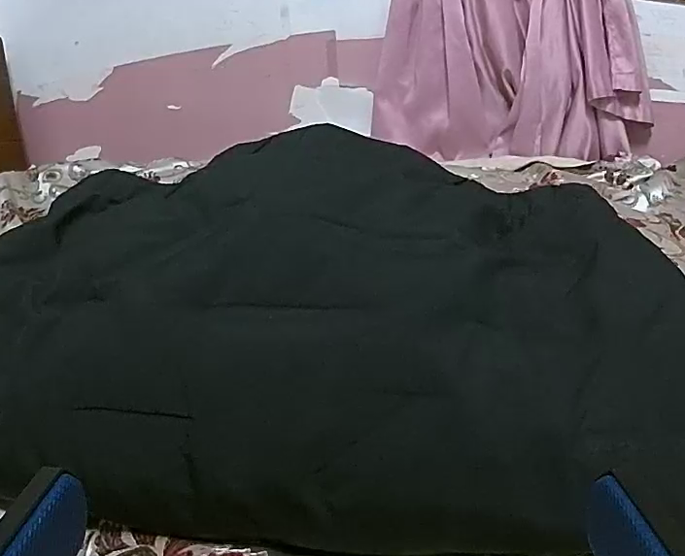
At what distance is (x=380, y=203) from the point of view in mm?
356

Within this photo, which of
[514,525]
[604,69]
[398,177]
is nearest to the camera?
[514,525]

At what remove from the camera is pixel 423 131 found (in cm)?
141.0

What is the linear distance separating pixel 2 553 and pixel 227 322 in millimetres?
207

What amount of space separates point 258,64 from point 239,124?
0.167m

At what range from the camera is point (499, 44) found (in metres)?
1.276

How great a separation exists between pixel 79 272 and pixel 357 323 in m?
0.175

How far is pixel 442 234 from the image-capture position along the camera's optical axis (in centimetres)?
33.6

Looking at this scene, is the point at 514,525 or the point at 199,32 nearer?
the point at 514,525

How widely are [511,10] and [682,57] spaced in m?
0.459

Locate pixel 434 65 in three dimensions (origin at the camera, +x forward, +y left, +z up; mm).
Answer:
(1337, -218, 502)

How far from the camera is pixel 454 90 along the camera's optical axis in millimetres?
1340

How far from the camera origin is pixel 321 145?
41.1 cm

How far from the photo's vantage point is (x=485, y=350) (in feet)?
0.861

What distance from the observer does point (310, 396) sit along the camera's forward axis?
0.827 feet

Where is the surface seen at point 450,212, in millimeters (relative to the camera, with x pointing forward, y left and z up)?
(360, -66, 41)

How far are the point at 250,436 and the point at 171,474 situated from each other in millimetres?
43

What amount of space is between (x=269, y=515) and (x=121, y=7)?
1582 millimetres

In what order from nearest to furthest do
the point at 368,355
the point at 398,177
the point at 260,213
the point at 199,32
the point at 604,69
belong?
the point at 368,355
the point at 260,213
the point at 398,177
the point at 604,69
the point at 199,32

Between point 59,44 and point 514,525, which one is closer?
point 514,525

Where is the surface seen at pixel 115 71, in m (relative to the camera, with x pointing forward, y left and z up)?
(1.512, 0.628, 0.582)

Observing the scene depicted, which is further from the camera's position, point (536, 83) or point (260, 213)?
point (536, 83)

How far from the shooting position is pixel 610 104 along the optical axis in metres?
1.260
